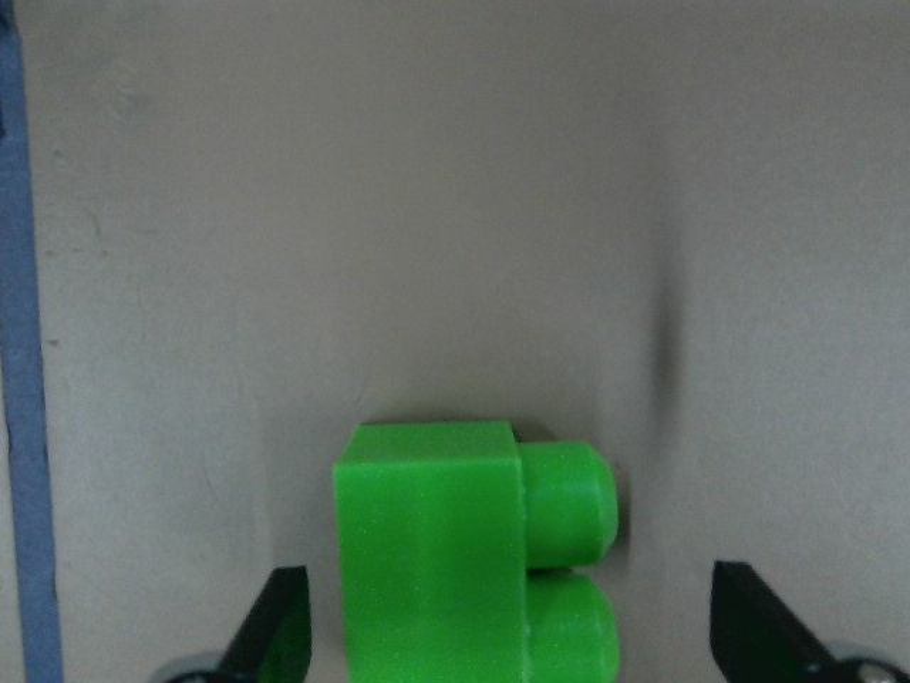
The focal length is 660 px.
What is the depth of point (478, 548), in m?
0.130
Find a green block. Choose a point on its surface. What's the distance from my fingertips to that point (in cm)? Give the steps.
Where the fingertips would meet: pixel (508, 584), depth ≈ 16.0 cm
Green block: pixel (452, 508), depth ≈ 12.9 cm
Forward = object depth − fingertip depth = 12.9 − 16.0 = -3.1 cm
Right of the fingertips ≈ -1.3 cm
Down from the fingertips ≈ -2.6 cm
Total distance = √(forward² + right² + down²) = √((-3.1)² + (-1.3)² + (-2.6)²) = 4.2 cm
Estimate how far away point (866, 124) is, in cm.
15.2
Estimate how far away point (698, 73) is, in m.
0.151
